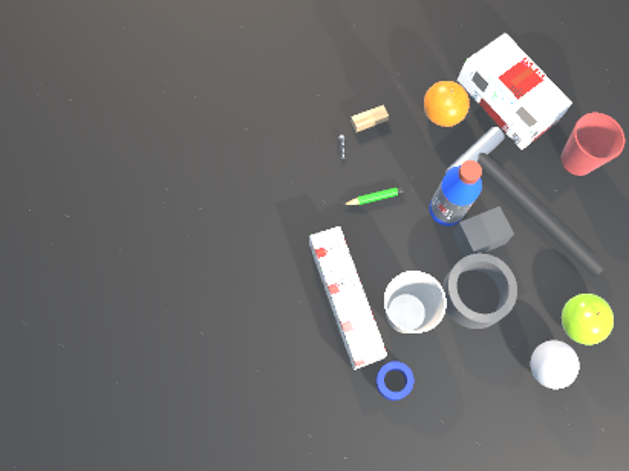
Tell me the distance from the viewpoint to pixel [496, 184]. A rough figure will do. Roughly 108 cm.
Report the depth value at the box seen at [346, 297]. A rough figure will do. Roughly 100 cm.
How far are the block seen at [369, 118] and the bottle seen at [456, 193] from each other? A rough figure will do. Roughly 22 cm.
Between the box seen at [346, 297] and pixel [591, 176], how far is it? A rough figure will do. Roughly 45 cm.
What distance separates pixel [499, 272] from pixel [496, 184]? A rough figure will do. Roughly 15 cm.
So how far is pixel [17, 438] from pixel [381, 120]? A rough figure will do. Roughly 66 cm.
